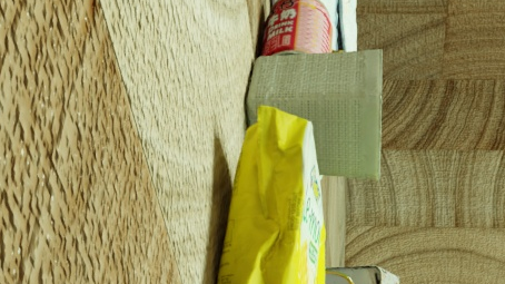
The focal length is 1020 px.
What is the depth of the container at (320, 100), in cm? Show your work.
Edge pixels: (246, 114), (382, 114)
True span ≈ 11.9 cm
Span in the image = 382 − 246 = 136 px
Distance = focal length × true span / span in the image = 1020 × 11.9 / 136 = 89.2 cm
